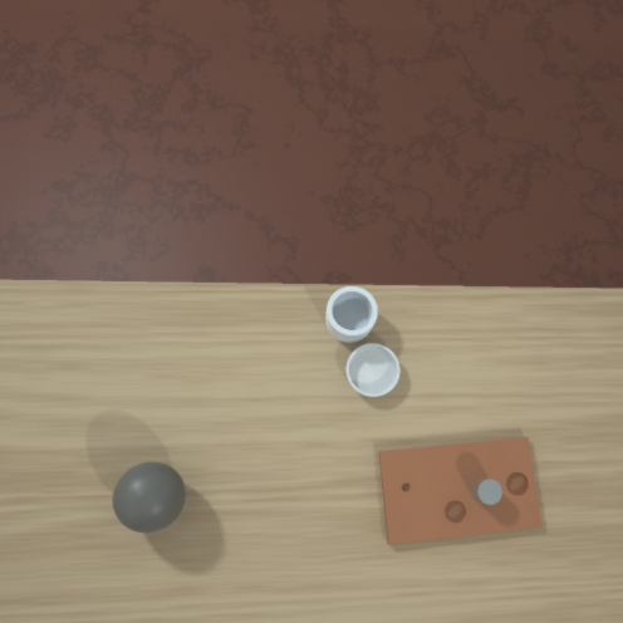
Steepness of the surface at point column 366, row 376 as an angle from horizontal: 0°
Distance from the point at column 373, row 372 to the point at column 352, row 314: 5.9 cm
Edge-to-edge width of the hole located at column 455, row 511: 2.0 cm
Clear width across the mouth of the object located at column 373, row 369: 4.5 cm
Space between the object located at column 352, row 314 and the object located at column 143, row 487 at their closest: 18.2 cm
